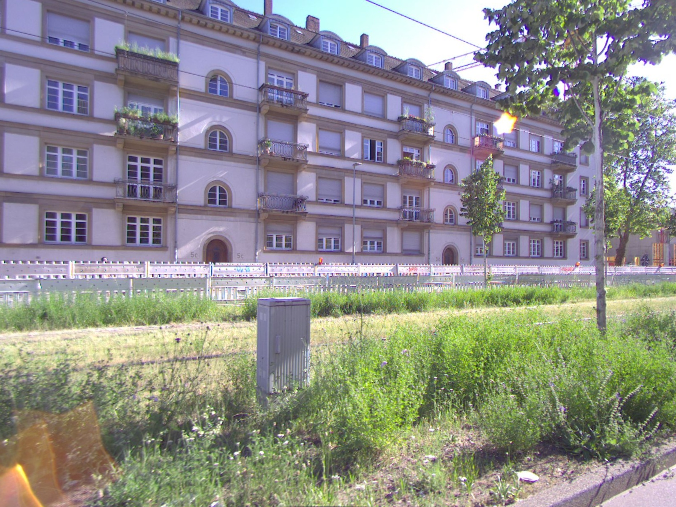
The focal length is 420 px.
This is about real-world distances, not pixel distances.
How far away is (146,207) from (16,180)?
5749mm

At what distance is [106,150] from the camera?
2144 cm

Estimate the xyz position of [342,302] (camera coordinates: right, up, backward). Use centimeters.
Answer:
(15, -146, -1291)

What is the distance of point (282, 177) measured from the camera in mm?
26708

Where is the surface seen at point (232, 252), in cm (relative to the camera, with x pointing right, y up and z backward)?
(-632, 3, -2478)

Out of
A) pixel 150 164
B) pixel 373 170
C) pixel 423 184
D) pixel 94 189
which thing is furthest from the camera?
pixel 423 184

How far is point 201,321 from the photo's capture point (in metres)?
10.3

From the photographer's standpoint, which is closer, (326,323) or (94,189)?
(326,323)

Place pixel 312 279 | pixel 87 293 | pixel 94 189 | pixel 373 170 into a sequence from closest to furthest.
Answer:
pixel 87 293 → pixel 312 279 → pixel 94 189 → pixel 373 170

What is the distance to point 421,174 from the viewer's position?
31.4m

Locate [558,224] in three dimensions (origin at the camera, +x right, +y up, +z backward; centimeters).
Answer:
(2210, 279, -4219)

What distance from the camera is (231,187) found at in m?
24.8

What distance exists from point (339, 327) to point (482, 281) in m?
11.6

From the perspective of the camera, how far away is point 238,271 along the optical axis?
51.9ft

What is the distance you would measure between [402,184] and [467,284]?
1516 cm

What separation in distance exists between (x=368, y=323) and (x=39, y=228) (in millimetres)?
18750

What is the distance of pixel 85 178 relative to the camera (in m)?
20.9

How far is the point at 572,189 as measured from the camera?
42.9 m

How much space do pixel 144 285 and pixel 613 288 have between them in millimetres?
21705

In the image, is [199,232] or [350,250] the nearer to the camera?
[199,232]

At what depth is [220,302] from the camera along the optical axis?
13137 millimetres

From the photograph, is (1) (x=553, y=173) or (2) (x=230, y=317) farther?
(1) (x=553, y=173)

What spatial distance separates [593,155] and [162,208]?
21846 mm
